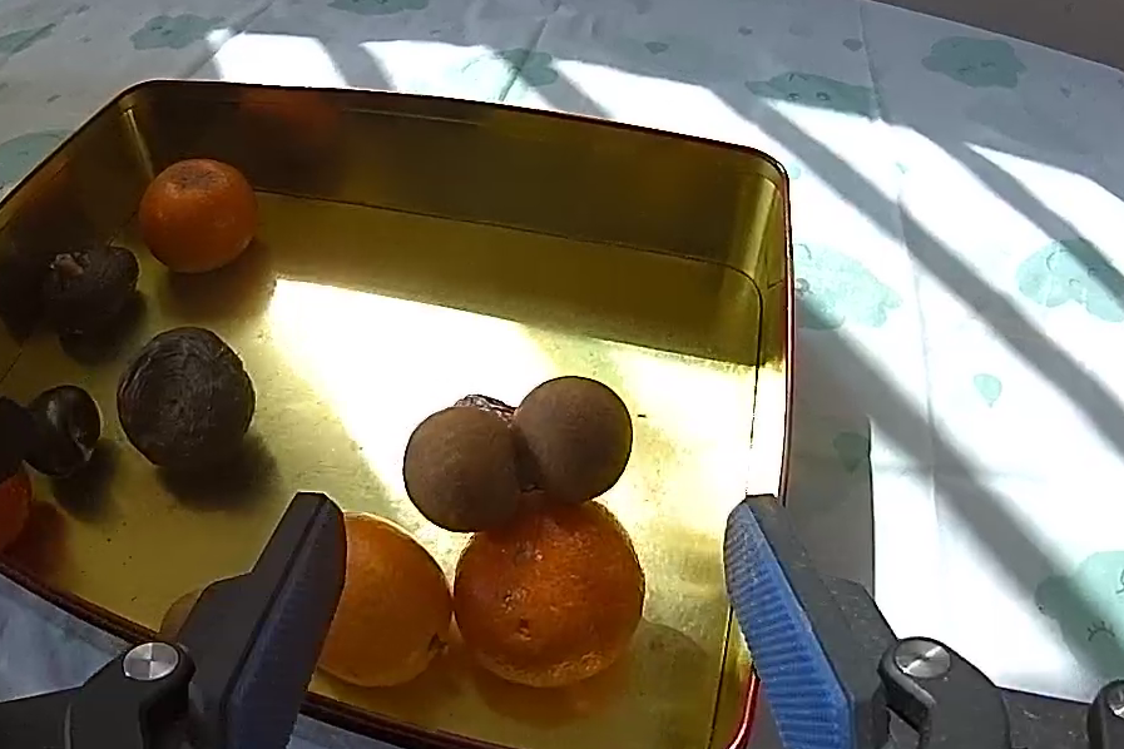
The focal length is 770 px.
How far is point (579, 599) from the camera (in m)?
0.139
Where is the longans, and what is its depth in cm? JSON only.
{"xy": [463, 467], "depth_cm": 14.5}
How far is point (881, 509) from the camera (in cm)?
18.7
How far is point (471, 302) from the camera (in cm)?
24.1
